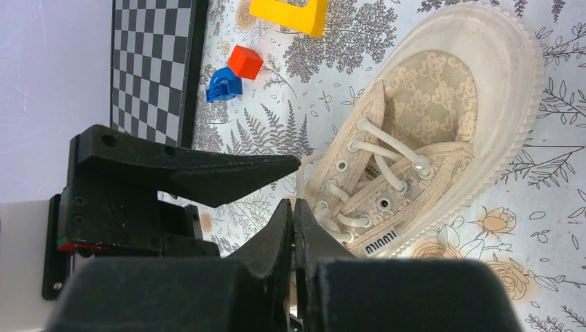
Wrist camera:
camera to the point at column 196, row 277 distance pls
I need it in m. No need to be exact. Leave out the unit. 0.03
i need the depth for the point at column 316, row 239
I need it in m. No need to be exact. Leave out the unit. 0.09
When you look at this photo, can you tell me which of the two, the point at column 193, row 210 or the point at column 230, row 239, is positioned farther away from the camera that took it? point at column 230, row 239
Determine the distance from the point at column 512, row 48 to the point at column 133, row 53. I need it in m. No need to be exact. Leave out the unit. 0.56
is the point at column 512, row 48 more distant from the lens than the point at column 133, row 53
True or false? False.
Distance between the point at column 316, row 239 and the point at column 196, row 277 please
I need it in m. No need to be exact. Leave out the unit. 0.06
